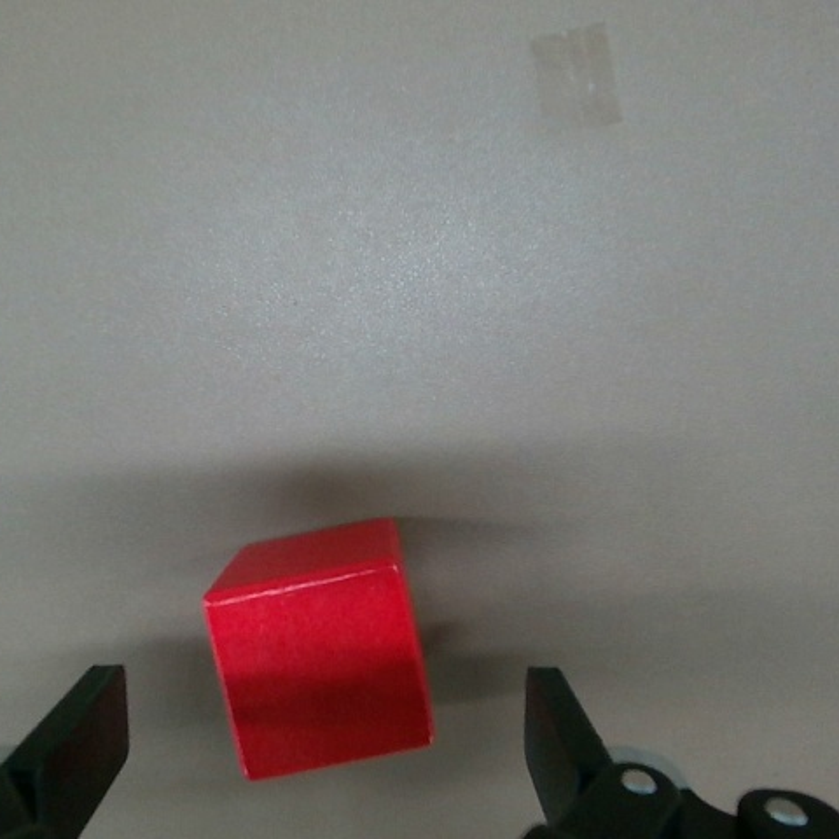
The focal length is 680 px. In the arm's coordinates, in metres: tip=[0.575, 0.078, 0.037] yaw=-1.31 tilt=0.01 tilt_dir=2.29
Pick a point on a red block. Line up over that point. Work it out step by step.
Red block: at (308, 612)
Spot straight below the gripper: (328, 683)
Gap right in the image ≈ -0.005 m
Gap up in the image ≈ 0.018 m
Image right, in the arm's axes = (cos(yaw), sin(yaw)) = (cos(-1.31), sin(-1.31)) = (0.258, -0.966)
Image up, in the arm's axes = (-sin(yaw), cos(yaw)) = (0.966, 0.258)
Move = gap right × image right + gap up × image up = -0.005 × (0.258, -0.966) + 0.018 × (0.966, 0.258) = (0.016, 0.009) m
Target = tip + move = (0.575, 0.078) + (0.016, 0.009) = (0.591, 0.087) m
Distance to move = √(0.016² + 0.009²) = 0.018 m
Already lined up (within 0.02 m)? 0.018 < 0.02, so yes
